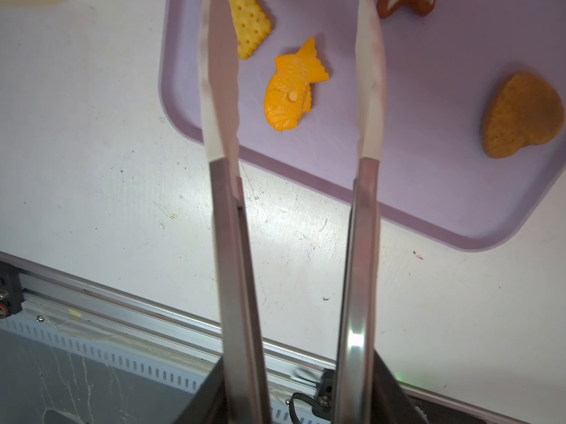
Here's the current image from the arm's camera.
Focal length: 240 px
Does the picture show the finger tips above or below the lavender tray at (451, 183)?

below

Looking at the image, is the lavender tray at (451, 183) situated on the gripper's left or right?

right

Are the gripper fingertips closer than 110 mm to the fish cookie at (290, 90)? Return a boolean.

false

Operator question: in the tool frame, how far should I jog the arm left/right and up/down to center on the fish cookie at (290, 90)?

left by 11 mm, up by 84 mm

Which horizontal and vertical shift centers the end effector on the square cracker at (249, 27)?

left by 42 mm, up by 124 mm

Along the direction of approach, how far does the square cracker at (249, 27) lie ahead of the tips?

153 mm

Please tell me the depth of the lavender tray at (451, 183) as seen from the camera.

202 mm

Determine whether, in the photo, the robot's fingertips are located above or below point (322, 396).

above

